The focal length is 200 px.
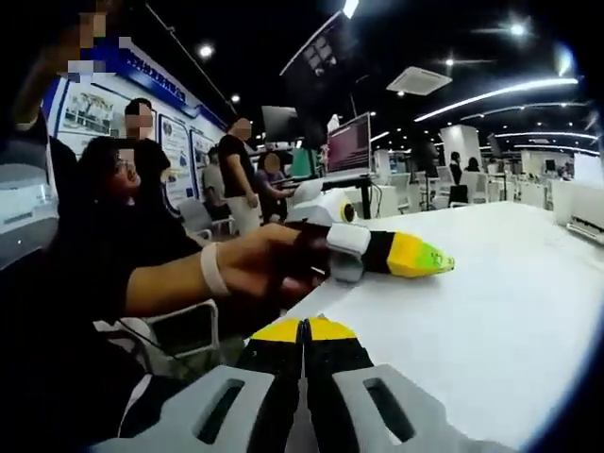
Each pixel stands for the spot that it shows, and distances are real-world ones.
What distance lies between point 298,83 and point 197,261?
1036mm

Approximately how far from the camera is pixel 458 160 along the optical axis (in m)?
2.668

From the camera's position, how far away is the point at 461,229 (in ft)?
1.199

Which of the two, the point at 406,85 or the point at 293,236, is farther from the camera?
the point at 406,85

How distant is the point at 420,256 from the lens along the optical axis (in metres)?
0.130

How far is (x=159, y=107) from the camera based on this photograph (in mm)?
1367

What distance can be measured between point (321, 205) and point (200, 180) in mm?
2691

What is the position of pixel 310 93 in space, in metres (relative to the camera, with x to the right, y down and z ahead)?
(0.037, -0.678, 0.826)

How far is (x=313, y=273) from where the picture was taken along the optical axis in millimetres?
193

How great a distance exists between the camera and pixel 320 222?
0.671 feet

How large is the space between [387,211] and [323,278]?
202.9 centimetres

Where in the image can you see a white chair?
(184,325)

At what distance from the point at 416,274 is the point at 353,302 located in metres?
0.053

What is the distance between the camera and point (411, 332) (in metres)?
0.092

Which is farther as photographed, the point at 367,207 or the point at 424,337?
the point at 367,207

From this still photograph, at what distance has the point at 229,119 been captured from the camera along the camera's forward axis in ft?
12.473

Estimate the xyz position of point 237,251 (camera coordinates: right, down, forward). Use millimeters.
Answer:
(-66, 22, 192)

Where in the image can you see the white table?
(490, 310)

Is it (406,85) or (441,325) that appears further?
(406,85)
